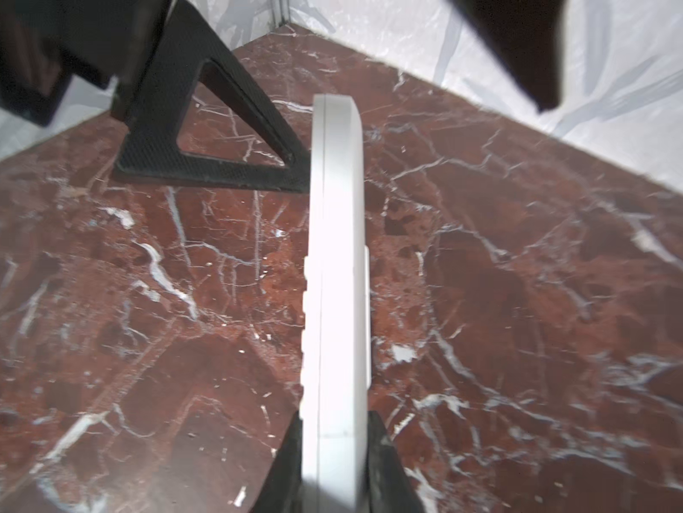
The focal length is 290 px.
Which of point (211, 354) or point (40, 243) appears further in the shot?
point (40, 243)

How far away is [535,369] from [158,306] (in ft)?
1.133

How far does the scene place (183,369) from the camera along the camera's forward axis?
0.243 metres

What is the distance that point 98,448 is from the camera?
21.3cm

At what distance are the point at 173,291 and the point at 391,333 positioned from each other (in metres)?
0.215

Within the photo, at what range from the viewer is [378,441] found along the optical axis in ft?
0.246

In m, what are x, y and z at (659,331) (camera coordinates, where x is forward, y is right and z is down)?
(0.268, 0.285, 0.063)

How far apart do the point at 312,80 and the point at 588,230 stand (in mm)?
435

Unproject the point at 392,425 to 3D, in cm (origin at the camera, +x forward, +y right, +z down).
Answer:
(22.6, 3.9, 12.3)

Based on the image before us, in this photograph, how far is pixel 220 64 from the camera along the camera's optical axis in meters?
0.113

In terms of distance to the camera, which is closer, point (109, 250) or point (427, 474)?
point (427, 474)

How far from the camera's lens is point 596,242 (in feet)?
1.044

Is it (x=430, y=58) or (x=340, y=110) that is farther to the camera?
(x=430, y=58)

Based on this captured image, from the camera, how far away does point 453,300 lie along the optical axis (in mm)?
281

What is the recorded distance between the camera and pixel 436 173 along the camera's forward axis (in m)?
0.371

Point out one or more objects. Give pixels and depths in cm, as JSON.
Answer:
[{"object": "bench", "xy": [510, 311], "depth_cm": 27.6}, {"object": "white remote", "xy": [335, 266], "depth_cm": 7.9}]

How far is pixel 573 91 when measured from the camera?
0.399 metres

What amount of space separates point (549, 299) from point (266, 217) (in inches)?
11.86
